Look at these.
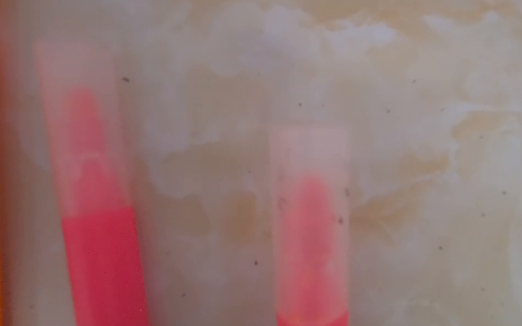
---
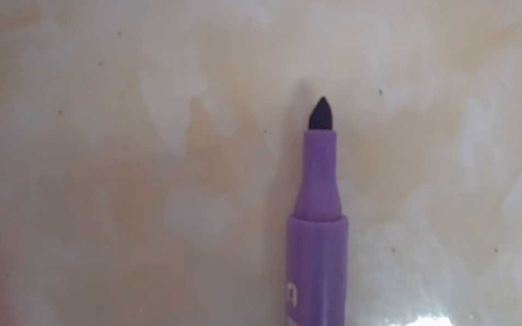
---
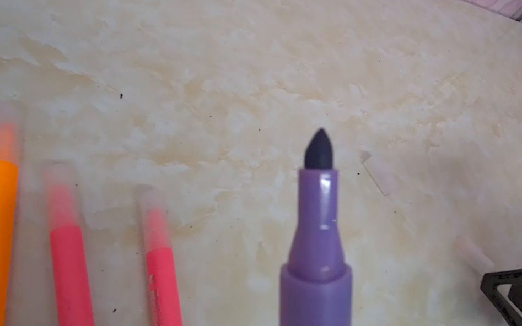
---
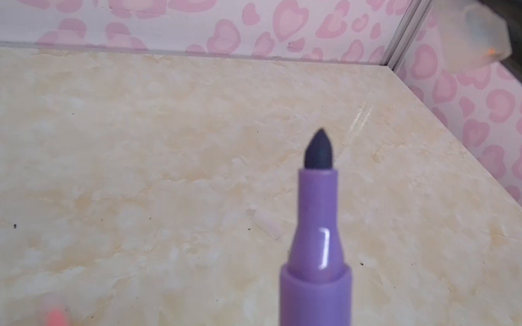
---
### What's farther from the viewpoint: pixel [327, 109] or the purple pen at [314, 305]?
pixel [327, 109]

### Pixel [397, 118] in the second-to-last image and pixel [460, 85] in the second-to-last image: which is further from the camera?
pixel [460, 85] in the second-to-last image

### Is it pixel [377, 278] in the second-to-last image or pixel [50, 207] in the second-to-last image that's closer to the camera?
pixel [50, 207] in the second-to-last image

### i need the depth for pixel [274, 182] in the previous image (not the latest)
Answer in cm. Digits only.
29.2

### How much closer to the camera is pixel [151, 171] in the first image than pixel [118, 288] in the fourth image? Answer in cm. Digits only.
22.3

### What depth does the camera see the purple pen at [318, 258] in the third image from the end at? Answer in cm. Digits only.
8.3

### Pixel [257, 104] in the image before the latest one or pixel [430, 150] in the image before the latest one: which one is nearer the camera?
pixel [257, 104] in the image before the latest one

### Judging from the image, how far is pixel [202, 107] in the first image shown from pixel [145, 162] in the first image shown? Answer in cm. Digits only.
1.9

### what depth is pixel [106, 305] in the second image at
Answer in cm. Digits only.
9.7

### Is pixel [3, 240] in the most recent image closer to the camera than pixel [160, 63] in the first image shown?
no

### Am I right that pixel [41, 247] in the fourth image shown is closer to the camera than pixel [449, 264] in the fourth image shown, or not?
yes

